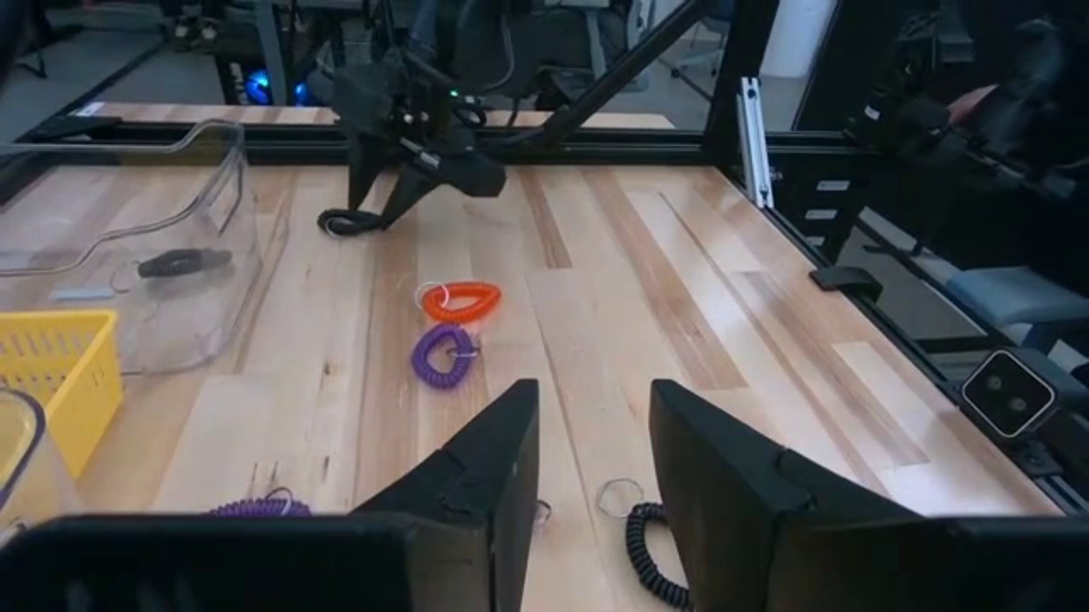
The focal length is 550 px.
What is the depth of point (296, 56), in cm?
200.9
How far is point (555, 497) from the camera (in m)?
0.30
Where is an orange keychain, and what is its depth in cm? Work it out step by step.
Position in the image: (448, 291)
Edges: (422, 302), (497, 302)
Apparent size = 497 − 422 = 75 px
True size ≈ 5.7 cm
Depth = focal length × true size / apparent size = 550 × 5.7 / 75 = 41.8 cm
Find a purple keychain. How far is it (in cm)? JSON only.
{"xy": [444, 332], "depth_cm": 39.6}
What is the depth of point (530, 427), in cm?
8.4
